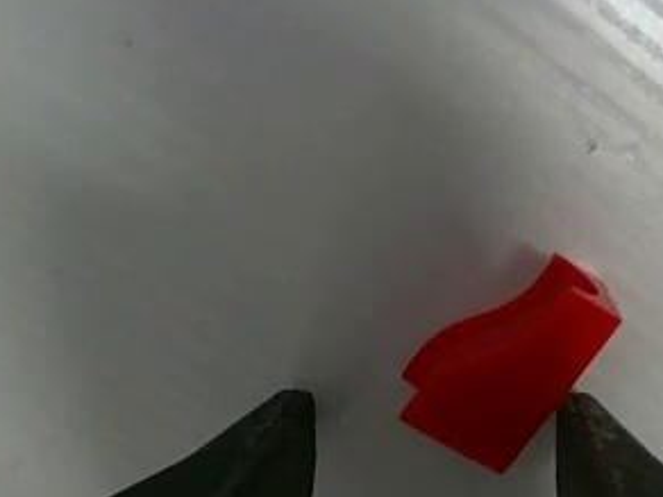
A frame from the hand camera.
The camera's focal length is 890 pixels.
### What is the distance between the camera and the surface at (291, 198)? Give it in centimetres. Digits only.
14.0

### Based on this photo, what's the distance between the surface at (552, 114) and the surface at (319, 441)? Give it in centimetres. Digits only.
6.7

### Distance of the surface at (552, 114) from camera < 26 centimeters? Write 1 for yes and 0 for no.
1

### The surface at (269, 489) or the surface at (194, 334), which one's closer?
surface at (269, 489)

